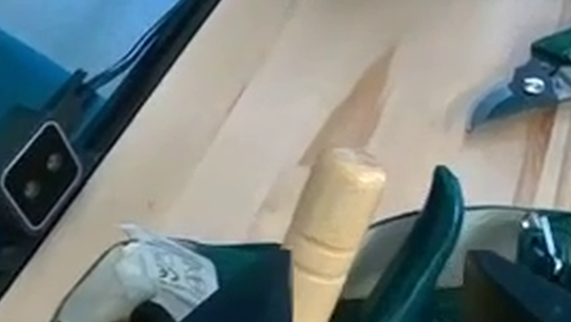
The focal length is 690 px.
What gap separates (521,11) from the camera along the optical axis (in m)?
0.443

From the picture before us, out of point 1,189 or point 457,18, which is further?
point 457,18

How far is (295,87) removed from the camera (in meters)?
0.412

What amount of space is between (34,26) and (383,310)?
1.725m

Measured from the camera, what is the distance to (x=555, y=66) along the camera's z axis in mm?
395

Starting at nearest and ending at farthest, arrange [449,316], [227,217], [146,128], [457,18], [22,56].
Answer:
1. [449,316]
2. [227,217]
3. [146,128]
4. [457,18]
5. [22,56]

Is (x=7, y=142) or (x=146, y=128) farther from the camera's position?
(x=146, y=128)

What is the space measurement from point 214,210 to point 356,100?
0.355ft

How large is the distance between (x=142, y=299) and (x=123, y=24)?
5.374ft

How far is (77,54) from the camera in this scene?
165.5 cm

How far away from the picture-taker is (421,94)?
1.325 ft

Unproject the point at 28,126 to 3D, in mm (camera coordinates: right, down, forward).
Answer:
(-122, -17, 333)

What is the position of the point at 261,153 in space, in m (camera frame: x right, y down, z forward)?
(-0.013, -0.004, 0.385)

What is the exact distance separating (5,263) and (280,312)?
0.295 meters

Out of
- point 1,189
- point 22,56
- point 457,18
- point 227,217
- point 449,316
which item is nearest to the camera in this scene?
point 449,316

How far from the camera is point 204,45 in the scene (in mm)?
440

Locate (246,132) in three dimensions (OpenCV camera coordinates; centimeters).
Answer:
(-2.2, -1.7, 39.4)

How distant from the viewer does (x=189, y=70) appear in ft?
1.399

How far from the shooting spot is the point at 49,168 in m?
0.345

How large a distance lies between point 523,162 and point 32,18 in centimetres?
161.9

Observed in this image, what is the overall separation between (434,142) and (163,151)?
0.152 meters

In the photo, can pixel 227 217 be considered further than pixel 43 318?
Yes

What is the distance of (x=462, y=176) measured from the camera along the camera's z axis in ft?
1.200
